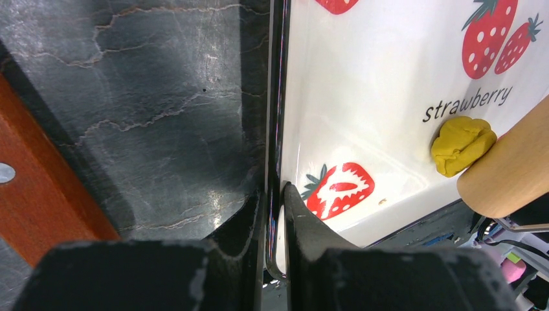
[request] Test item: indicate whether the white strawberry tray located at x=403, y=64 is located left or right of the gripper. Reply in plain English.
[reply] From the hand's current position, the white strawberry tray located at x=403, y=64 is to the right.
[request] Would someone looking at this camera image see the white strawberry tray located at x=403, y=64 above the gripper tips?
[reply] Yes.
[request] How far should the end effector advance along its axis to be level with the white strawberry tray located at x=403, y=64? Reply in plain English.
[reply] In the gripper's forward direction, the gap from the tips to the white strawberry tray located at x=403, y=64 measures 53 millimetres.
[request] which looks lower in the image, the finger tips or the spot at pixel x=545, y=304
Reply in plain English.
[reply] In the image, the spot at pixel x=545, y=304 appears lower than the finger tips.
